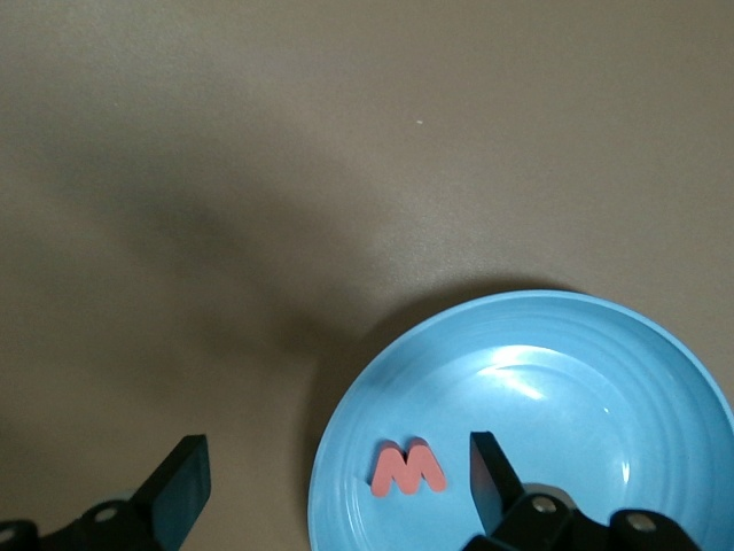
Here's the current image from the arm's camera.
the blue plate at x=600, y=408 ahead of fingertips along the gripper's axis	49 millimeters
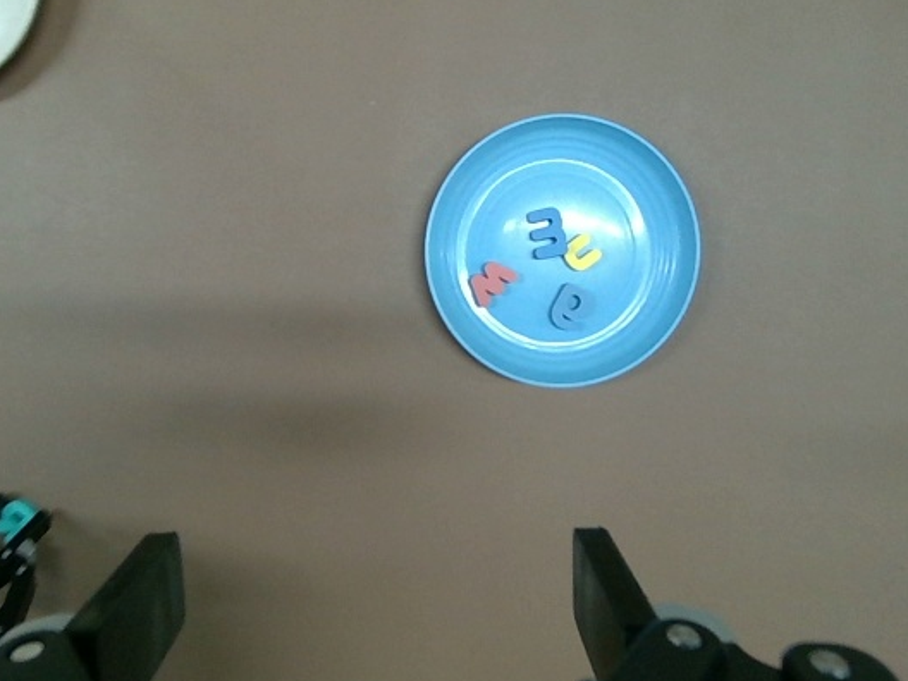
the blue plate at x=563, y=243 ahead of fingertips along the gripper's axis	341 millimeters
